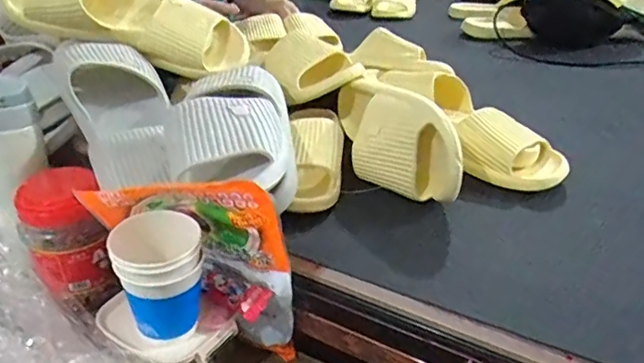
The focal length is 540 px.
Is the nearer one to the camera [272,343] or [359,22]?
[272,343]

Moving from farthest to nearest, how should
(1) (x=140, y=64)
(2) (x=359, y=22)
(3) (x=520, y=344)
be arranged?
(2) (x=359, y=22)
(1) (x=140, y=64)
(3) (x=520, y=344)

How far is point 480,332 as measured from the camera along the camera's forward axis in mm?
440

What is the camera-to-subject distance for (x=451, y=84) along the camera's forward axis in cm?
69.3

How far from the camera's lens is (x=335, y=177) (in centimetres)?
59.3

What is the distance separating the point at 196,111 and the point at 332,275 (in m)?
0.208

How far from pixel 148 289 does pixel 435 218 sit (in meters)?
0.298

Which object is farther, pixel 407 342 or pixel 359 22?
pixel 359 22

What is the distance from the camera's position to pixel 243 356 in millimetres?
537

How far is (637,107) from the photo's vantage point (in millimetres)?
1114

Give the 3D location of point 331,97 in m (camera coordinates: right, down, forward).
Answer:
(0.013, -0.115, 0.755)

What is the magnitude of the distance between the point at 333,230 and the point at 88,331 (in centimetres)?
25.0

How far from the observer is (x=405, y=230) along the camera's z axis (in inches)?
21.83

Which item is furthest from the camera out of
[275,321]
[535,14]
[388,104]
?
[535,14]

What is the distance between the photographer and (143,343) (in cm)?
47.8

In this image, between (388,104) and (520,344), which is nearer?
(520,344)

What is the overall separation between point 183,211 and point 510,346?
0.291 metres

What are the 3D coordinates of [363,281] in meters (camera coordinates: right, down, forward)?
(0.038, 0.092, 0.492)

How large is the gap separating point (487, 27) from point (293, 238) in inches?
30.97

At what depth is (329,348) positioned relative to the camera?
0.535 m

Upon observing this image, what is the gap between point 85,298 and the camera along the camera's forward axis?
592 mm

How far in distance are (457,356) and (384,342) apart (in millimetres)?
69

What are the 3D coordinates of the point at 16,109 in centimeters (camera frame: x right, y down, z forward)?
(-32.2, -7.5, 58.0)
